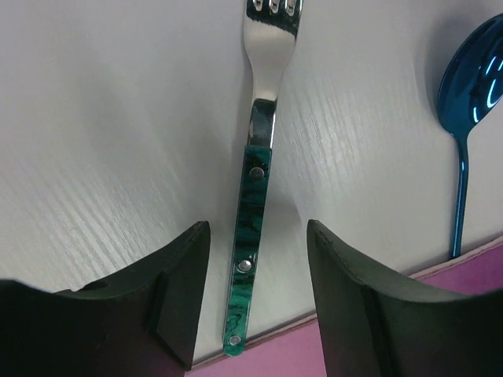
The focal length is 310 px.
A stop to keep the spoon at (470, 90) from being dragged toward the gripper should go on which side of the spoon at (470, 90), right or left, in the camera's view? left
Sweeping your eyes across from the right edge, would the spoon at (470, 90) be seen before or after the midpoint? before
